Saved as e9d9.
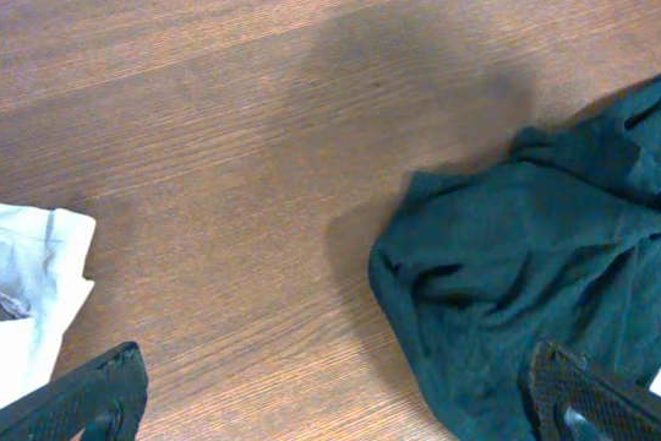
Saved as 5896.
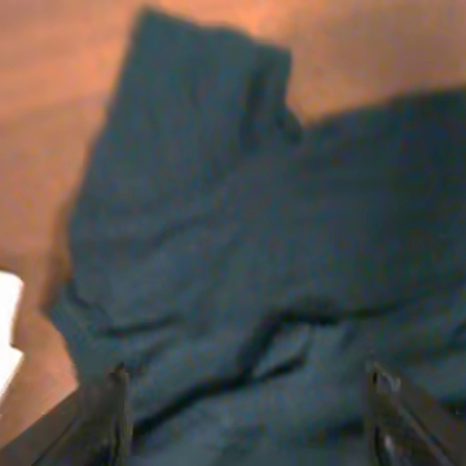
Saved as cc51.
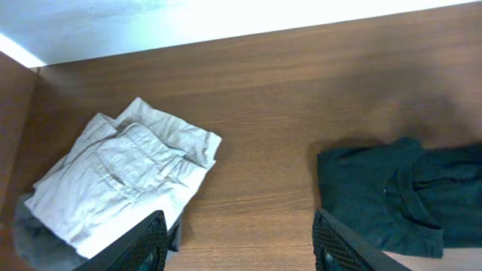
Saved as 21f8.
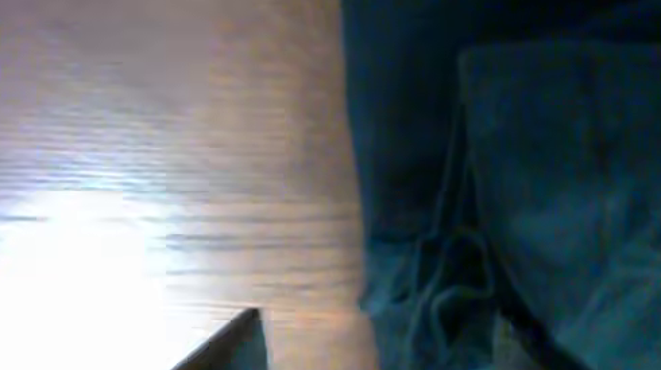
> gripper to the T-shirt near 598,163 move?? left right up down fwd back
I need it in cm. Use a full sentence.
In the end effector's own frame, reaching the T-shirt near 598,163 takes a move of 6.2 cm to the right, 2.1 cm up and 4.2 cm forward.
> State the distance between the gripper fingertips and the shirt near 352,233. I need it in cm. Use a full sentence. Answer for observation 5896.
From the end effector fingertips to the shirt near 352,233 it is 23.4 cm.
